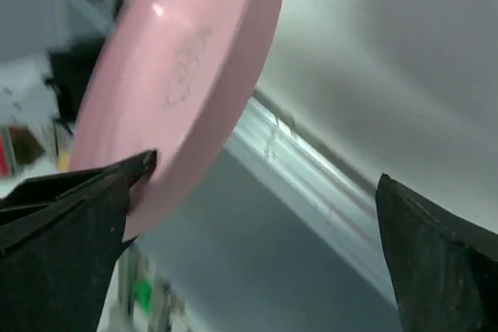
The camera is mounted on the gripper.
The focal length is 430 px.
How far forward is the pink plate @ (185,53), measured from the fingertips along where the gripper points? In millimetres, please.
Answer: Roughly 110 mm
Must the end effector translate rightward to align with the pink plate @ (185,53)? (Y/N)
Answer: N
